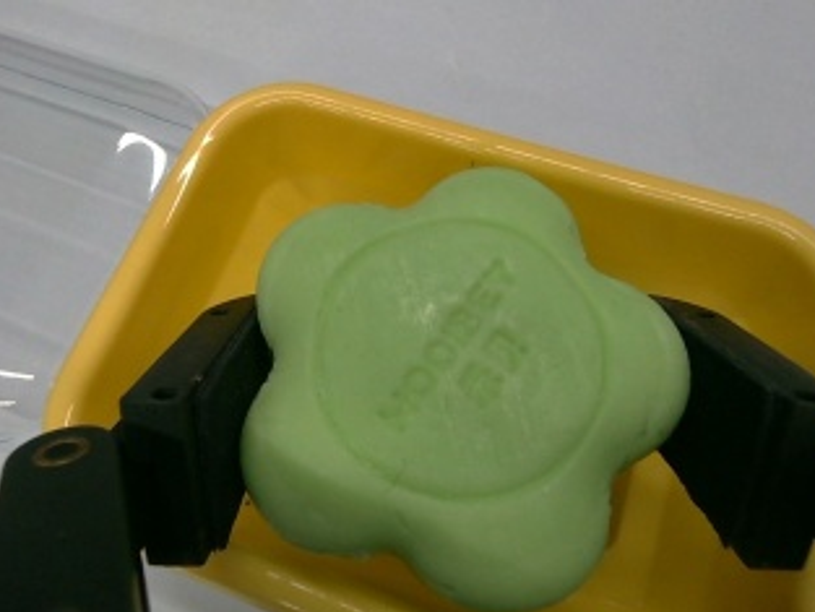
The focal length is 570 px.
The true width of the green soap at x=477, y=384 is 6 cm.
